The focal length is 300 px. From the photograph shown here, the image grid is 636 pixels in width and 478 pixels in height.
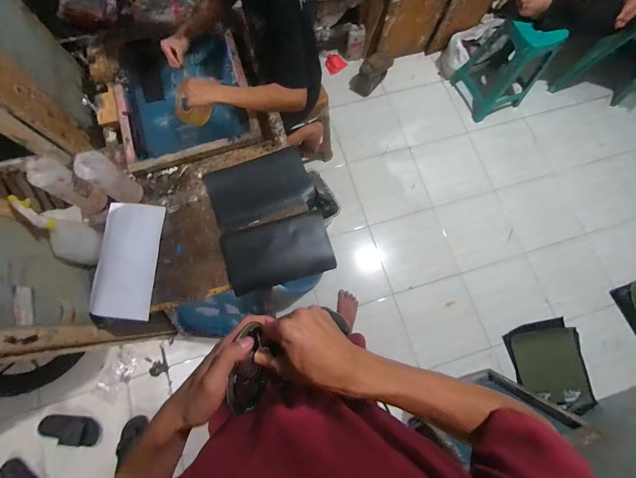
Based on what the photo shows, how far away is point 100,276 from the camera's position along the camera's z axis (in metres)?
0.876

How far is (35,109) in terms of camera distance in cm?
97.8

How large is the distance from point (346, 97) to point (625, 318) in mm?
2061

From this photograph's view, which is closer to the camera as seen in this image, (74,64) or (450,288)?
(74,64)

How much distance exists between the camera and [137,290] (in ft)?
2.789

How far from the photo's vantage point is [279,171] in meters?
1.055

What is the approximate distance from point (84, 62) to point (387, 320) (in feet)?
5.635

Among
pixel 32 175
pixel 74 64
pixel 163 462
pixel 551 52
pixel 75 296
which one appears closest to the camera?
pixel 163 462

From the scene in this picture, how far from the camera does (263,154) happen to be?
1.074m

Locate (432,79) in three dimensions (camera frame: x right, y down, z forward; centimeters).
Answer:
(75.5, -104.2, 194.0)

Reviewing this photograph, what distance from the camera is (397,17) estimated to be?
5.410ft

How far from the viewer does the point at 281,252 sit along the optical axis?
3.107 feet

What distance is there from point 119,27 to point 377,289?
160.0cm

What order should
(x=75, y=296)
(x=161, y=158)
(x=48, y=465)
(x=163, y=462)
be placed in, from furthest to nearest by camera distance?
(x=48, y=465), (x=161, y=158), (x=75, y=296), (x=163, y=462)

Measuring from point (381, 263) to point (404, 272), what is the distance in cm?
13.4

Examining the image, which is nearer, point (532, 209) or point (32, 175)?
point (32, 175)

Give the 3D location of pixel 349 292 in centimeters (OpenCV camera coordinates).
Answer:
(16.8, 28.4, 157.6)

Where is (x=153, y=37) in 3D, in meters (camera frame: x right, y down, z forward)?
(-0.628, -0.771, 1.130)

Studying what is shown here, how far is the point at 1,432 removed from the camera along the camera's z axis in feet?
4.439

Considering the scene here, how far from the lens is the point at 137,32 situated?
1131mm

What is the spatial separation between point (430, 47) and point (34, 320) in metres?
2.329

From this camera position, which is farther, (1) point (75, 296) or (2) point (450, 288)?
(2) point (450, 288)

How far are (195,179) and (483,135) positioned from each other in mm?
1778
